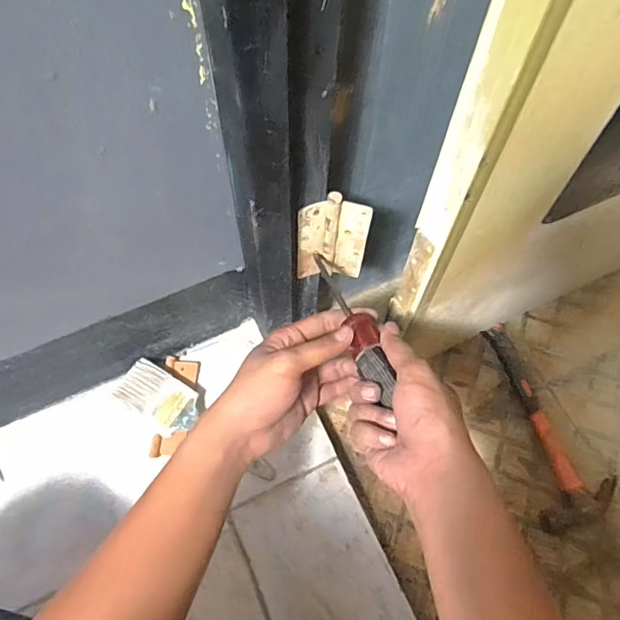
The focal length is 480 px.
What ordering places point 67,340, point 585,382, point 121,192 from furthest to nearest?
point 585,382 > point 67,340 > point 121,192

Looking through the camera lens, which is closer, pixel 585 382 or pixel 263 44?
pixel 263 44

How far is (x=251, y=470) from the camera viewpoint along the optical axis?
0.56 meters

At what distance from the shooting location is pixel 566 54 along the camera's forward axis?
27.0 cm

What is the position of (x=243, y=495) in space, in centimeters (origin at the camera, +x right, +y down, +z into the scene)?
(-7.6, 21.2, 54.7)

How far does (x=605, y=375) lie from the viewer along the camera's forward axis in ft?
2.17

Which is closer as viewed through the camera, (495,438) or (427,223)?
(427,223)

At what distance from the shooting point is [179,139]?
348mm

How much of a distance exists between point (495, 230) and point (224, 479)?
1.016 feet

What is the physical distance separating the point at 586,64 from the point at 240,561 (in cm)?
53.6

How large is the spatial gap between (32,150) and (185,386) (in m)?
0.34

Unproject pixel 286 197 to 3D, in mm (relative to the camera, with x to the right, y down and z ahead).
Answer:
(-19, -91, 385)

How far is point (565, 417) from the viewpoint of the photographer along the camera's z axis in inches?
24.96

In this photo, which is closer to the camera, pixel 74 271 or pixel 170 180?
pixel 170 180

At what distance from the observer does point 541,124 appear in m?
0.32

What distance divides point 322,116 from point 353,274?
8.12 inches

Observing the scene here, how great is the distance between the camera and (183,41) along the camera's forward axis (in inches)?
11.61

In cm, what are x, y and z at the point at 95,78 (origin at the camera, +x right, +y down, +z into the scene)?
(-12.8, -13.8, 28.5)

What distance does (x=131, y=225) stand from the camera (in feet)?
1.27

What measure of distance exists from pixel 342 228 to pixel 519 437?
37.1 cm

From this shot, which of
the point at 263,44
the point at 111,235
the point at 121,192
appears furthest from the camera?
the point at 111,235

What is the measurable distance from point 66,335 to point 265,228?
24.8cm

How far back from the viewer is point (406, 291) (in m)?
0.49
